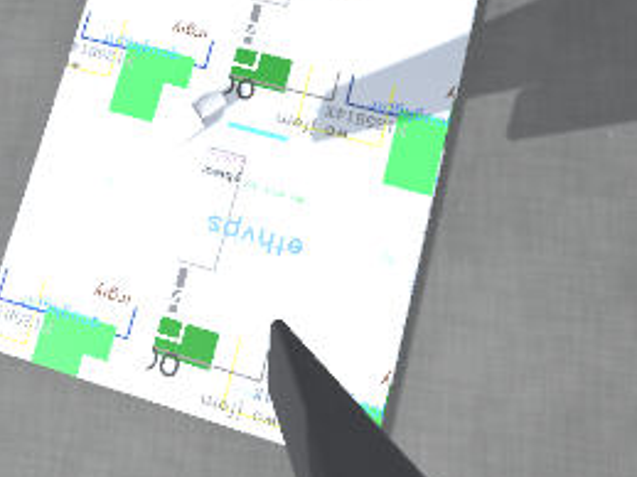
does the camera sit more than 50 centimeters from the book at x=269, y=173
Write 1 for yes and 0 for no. 0
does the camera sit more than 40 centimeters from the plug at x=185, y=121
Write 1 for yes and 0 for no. 0
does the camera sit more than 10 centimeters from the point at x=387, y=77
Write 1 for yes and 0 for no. 1
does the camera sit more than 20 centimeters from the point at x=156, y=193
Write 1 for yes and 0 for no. 1
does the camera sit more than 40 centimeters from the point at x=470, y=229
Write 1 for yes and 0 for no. 0
